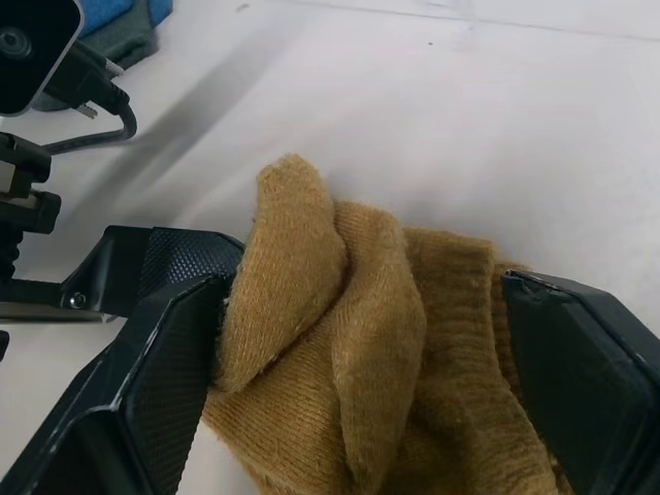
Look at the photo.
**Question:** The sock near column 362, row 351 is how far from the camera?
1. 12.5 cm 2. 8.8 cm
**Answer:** 2

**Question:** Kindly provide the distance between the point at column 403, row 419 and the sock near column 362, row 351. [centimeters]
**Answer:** 1.9 cm

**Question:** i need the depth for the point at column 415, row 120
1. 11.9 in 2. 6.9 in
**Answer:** 2

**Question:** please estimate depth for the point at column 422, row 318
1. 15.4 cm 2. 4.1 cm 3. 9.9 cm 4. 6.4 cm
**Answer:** 3

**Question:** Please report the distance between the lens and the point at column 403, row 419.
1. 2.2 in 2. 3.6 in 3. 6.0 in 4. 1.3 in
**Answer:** 2

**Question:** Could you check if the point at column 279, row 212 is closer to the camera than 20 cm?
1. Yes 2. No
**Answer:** 1

